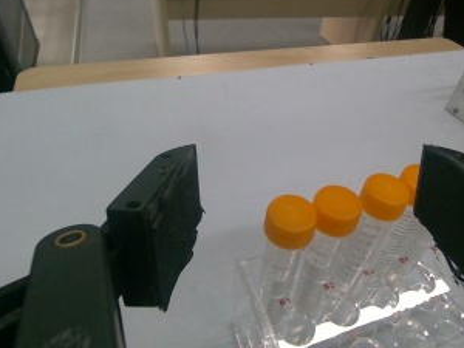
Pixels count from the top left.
With the gripper opened to 30 millimetres, will the orange cap at x=291, y=218 fit between the fingers? Write 1 for yes and 0 for no.
1
Tell me the distance from the viewpoint to the orange cap at x=291, y=218. Tell me briefly.
Estimated at 131 millimetres.
